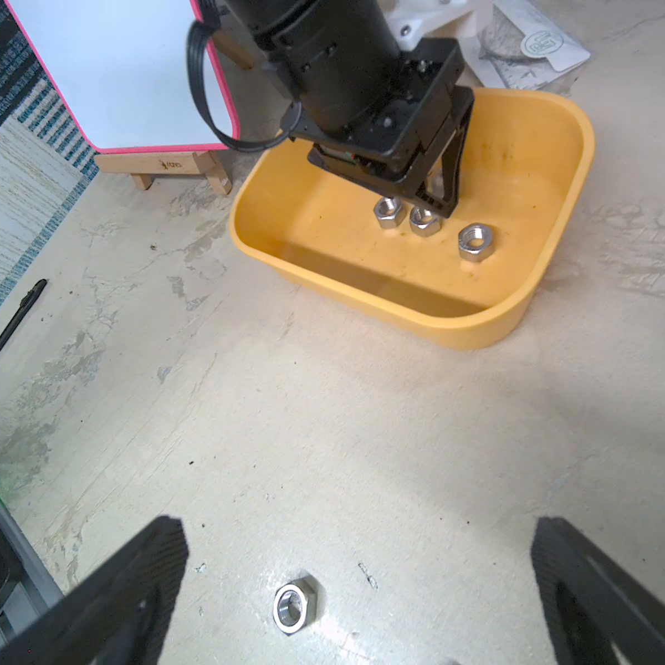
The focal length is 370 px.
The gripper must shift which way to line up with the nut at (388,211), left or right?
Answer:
Right.
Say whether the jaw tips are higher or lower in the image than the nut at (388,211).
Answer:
Lower.
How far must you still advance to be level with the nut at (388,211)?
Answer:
Approx. 0.272 meters.
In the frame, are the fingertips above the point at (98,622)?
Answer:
Yes.
